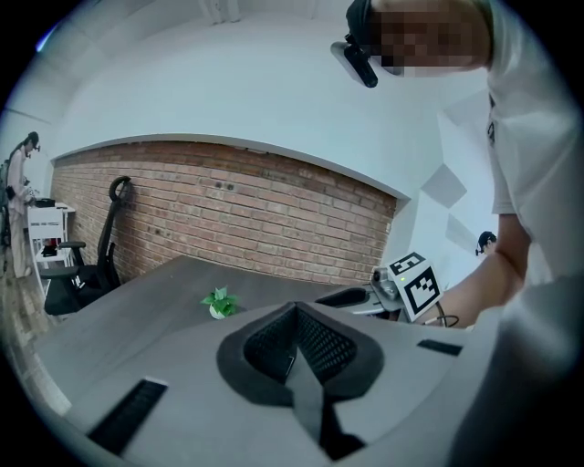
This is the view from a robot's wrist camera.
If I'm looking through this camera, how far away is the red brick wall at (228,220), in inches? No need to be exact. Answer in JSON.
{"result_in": 28}
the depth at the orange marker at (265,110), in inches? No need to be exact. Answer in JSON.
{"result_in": null}
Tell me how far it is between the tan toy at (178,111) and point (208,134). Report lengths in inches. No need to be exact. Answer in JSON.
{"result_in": null}
